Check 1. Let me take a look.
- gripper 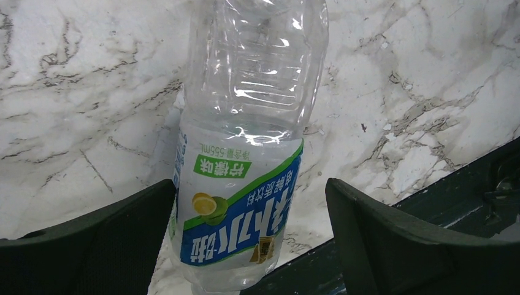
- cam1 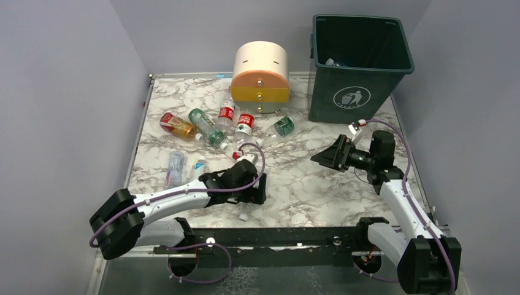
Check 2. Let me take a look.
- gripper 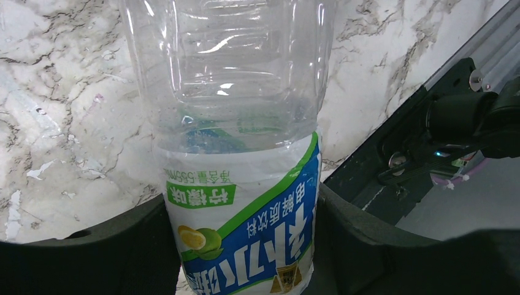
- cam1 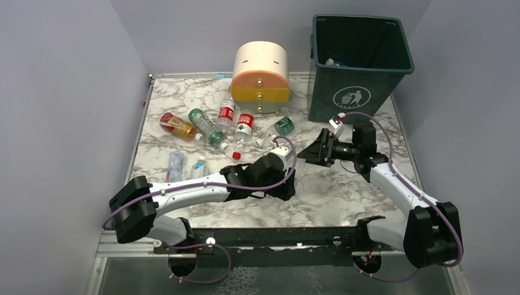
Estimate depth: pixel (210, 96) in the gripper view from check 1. Approx. 17 centimetres
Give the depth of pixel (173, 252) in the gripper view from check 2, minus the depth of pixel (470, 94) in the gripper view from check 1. -15 centimetres
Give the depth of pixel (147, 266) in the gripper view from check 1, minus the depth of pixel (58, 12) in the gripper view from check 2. -7 centimetres
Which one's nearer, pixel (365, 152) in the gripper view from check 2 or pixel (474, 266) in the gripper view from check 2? Pixel (474, 266) in the gripper view from check 2
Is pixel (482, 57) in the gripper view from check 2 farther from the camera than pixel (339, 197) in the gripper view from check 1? Yes
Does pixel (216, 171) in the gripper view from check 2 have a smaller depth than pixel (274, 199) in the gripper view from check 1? Yes
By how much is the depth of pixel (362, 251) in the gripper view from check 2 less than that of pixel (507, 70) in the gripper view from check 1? 20 centimetres
